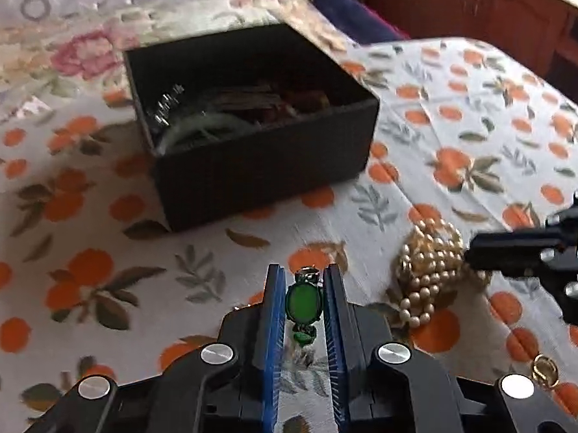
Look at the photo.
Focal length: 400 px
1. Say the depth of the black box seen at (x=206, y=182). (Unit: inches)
7.7 in
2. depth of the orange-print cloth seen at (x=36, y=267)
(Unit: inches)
7.2 in
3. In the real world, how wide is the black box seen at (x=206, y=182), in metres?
0.139 m
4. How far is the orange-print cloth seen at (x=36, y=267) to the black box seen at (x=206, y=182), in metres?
0.113 m
